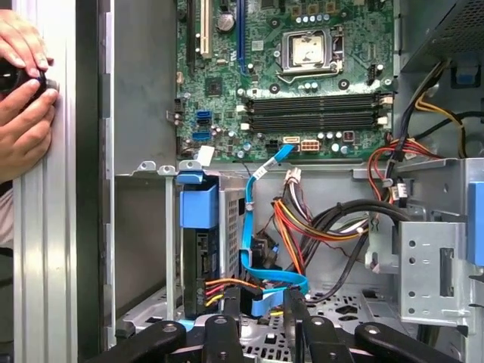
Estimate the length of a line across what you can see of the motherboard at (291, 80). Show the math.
Real size ≈ 25.0 cm
Edge pixels: (176, 80), (394, 80)
Size in pixels = 394 − 176 = 218 px
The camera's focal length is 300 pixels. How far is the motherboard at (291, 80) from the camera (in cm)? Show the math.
Distance = focal length × real size ÷ size in pixels = 300 × 25.0 ÷ 218 = 34.4 cm
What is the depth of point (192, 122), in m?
0.366
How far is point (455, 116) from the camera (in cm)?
25.9
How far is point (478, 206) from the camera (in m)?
0.164
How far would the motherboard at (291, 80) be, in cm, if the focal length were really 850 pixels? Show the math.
Distance = focal length × real size ÷ size in pixels = 850 × 25.0 ÷ 218 = 97.5 cm
